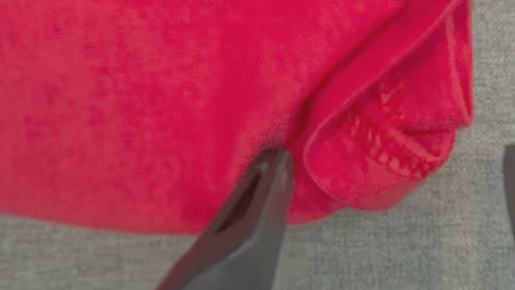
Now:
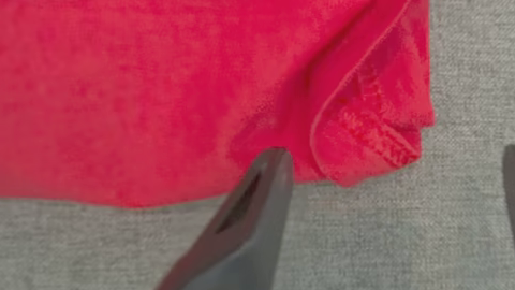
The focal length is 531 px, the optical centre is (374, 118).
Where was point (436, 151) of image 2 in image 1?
[479, 156]
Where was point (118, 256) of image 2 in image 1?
[97, 287]
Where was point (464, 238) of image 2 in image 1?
[514, 260]
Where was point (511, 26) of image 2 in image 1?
out of view
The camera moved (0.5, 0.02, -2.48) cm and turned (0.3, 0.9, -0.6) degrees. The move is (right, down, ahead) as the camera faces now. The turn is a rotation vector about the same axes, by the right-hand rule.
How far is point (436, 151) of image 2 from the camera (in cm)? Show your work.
Same point in image 1: (479, 156)
Lens distortion: small
Corrected for the turn = (479, 156) rotated by (-0.3, -0.9, 0.6) degrees = (470, 160)
Parallax in x = 470 − 436 = 34 px
Pixels from centre = 470 − 374 = 96 px
Depth = (focal length × move right − pixels from centre × move ahead) / parallax = (531 × 0.5 − 96 × (-2.48)) / 34 = (265.5 − (-238.08)) / 34 = 503.58 / 34 = 14.8 cm
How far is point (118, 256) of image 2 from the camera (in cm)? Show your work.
Same point in image 1: (97, 287)
Lens distortion: small
Corrected for the turn = (97, 287) rotated by (-0.3, -0.9, 0.6) degrees = (84, 289)
Parallax in x = 84 − 118 = -34 px
Pixels from centre = 84 − 374 = -290 px
Depth = (focal length × move right − pixels from centre × move ahead) / parallax = (531 × 0.5 − (-290) × (-2.48)) / (-34) = (265.5 − 719.2) / (-34) = -453.7 / (-34) = 13.3 cm
